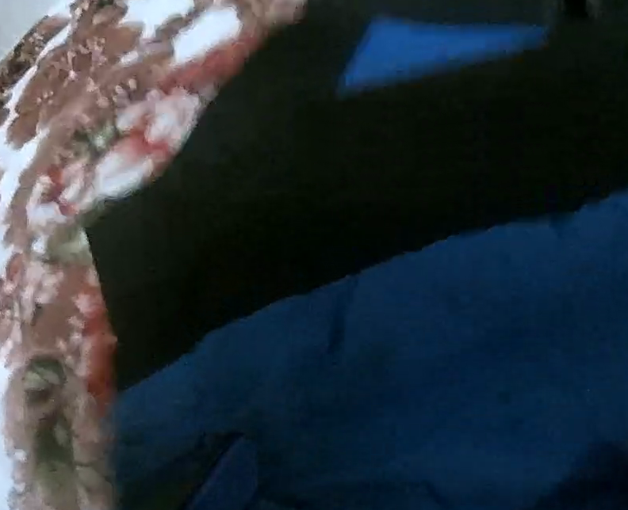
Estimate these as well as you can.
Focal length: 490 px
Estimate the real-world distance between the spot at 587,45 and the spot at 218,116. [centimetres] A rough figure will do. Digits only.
18
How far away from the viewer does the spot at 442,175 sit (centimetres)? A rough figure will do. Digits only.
17
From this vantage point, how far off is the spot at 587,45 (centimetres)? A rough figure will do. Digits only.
17
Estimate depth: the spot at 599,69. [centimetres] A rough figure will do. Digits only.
17
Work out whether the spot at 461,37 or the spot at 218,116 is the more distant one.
spot at 218,116
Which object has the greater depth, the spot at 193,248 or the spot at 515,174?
spot at 193,248
